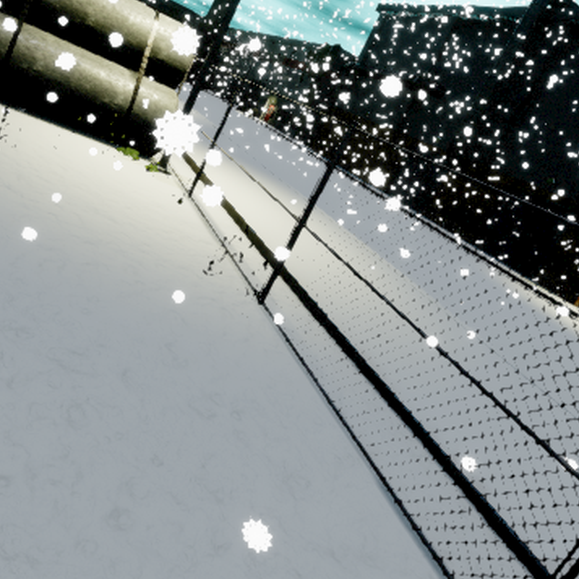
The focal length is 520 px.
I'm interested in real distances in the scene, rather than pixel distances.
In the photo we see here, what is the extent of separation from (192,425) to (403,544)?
6.70ft

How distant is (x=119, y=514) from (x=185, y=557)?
51 cm

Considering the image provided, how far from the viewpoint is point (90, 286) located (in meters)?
5.95

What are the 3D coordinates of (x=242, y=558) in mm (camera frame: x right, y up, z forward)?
(-360, -1807, 3885)

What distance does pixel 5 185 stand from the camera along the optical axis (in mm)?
7247

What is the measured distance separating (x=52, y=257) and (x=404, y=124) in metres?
42.0

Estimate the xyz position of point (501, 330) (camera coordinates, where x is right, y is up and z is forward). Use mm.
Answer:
(5948, -999, 16289)

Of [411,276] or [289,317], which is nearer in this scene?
[289,317]

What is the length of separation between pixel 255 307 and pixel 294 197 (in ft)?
37.4

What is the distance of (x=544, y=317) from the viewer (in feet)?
75.0

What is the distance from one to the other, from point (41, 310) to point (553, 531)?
5.79 metres

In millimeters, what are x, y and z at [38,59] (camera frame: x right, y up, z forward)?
(-6041, 5512, 11108)

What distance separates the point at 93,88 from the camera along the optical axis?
11.9 m

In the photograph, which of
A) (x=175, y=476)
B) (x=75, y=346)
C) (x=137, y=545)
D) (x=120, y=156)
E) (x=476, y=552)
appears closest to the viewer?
(x=137, y=545)

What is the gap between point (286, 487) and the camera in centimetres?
479

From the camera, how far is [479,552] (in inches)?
217

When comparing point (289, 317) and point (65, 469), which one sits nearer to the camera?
point (65, 469)

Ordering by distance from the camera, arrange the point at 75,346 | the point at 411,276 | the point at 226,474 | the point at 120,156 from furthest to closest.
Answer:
the point at 411,276 > the point at 120,156 > the point at 75,346 > the point at 226,474

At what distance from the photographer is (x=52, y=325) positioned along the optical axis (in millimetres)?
4947

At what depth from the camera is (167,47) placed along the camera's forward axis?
13.1 metres

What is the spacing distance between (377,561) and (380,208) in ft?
96.8

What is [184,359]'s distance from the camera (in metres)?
5.68

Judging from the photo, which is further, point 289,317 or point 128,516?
point 289,317
